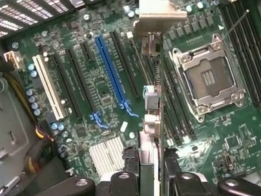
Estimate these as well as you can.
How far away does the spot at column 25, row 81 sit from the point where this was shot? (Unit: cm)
33.4
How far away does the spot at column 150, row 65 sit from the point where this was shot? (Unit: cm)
32.8
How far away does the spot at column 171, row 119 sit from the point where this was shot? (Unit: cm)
33.5
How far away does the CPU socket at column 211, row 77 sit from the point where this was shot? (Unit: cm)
32.8
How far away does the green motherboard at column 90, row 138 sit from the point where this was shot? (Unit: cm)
34.0
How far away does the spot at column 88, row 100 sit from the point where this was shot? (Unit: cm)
32.7
